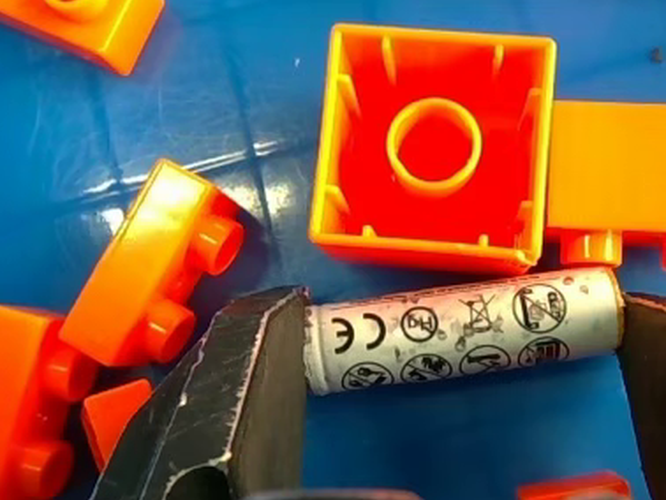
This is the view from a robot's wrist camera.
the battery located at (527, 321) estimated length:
4.8 cm.
